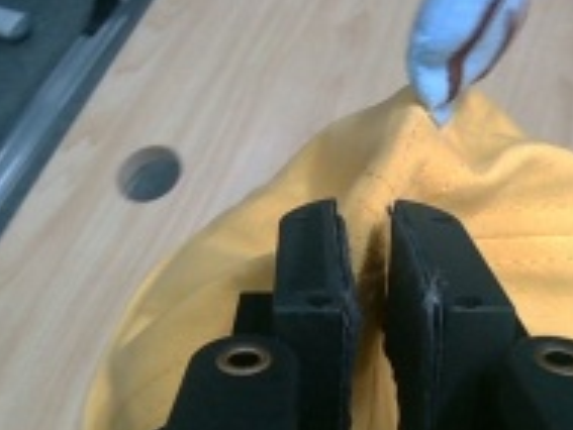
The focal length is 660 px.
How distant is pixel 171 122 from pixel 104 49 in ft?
3.399

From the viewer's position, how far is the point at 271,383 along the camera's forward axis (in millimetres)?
68

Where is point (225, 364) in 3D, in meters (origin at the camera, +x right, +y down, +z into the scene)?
(-0.007, 0.016, 0.072)

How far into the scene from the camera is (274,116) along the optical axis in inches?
19.58

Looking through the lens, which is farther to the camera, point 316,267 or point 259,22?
point 259,22

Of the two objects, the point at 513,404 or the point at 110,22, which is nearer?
the point at 513,404

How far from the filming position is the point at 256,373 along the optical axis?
0.227ft

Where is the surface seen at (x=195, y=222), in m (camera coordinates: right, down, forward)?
(-0.063, 0.006, 0.462)

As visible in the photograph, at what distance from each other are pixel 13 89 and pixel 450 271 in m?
1.524

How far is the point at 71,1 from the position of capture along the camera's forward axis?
1.561m

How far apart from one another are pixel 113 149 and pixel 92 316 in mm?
137

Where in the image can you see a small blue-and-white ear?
[468, 19]

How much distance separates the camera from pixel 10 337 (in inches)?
17.46

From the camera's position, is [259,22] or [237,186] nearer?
[237,186]

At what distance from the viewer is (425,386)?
0.079 meters

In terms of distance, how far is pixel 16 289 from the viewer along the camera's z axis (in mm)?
462

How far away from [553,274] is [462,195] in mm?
24

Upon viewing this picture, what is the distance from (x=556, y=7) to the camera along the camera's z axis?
1.645ft
